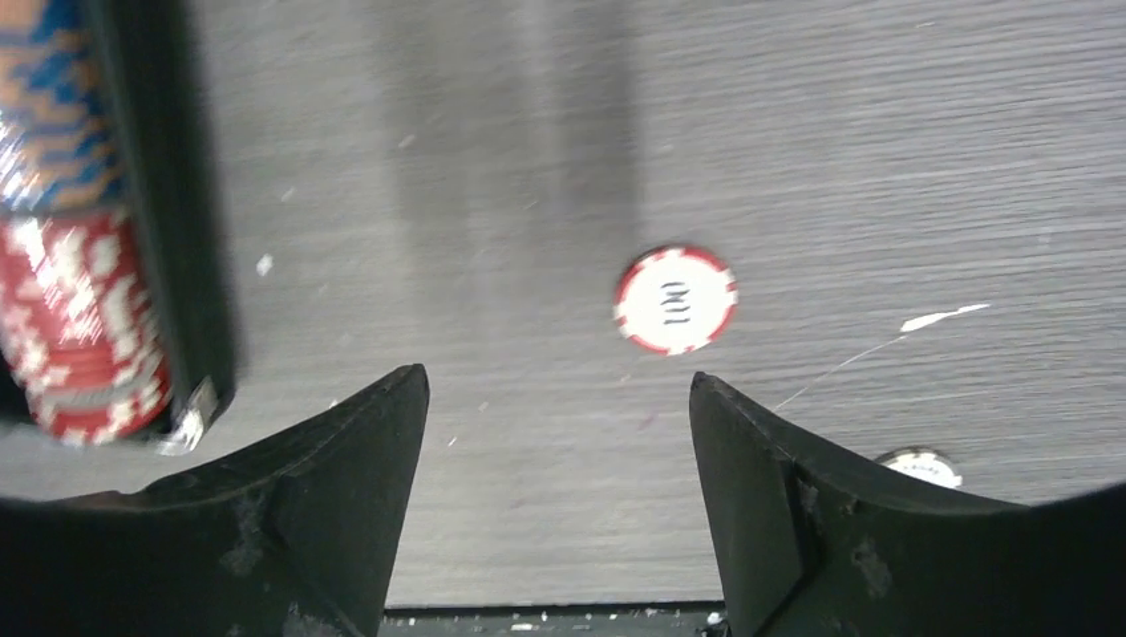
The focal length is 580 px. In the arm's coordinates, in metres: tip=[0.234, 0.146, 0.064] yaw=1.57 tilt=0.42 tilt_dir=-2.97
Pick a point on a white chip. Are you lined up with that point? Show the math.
White chip: at (677, 295)
Where the gripper would land: (570, 294)
Error right in the picture ~ 0.037 m
Error up in the picture ~ 0.001 m
Picture right, in the arm's axes = (cos(yaw), sin(yaw)) = (cos(1.57), sin(1.57)) = (0.001, 1.000)
Picture up, in the arm's axes = (-sin(yaw), cos(yaw)) = (-1.000, 0.001)
Move = error right * picture right + error up * picture up = 0.037 * (0.001, 1.000) + 0.001 * (-1.000, 0.001) = (-0.001, 0.037) m
Target = tip + move = (0.234, 0.146) + (-0.001, 0.037) = (0.233, 0.183) m
Distance to move = sqrt((-0.001)**2 + 0.037**2) = 0.037 m
Lined up (within 0.02 m)? 0.037 >= 0.02, so no
